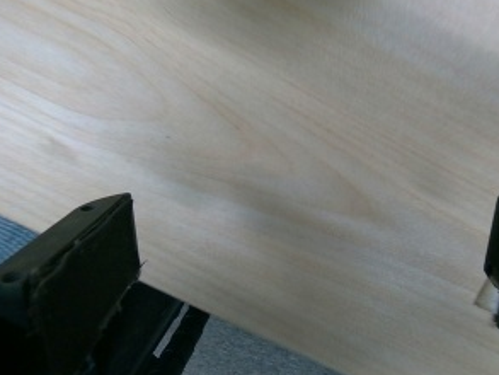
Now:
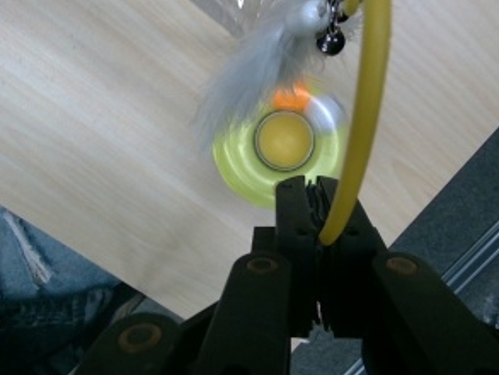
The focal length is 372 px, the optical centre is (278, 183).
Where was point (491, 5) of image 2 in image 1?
out of view
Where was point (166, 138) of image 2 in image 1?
out of view
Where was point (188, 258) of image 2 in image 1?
[204, 141]
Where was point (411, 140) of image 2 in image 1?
out of view
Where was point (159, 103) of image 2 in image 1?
out of view
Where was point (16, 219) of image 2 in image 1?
out of view
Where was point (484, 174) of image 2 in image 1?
out of view
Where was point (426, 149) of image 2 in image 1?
out of view
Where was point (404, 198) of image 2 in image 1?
out of view
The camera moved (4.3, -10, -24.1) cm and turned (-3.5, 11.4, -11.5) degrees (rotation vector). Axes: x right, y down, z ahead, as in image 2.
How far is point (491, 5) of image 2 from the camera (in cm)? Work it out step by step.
In image 1: out of view, so can't triangulate
Estimated depth: about 31.6 cm
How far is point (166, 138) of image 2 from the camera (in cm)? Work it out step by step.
In image 1: out of view, so can't triangulate
Estimated depth: about 32.4 cm
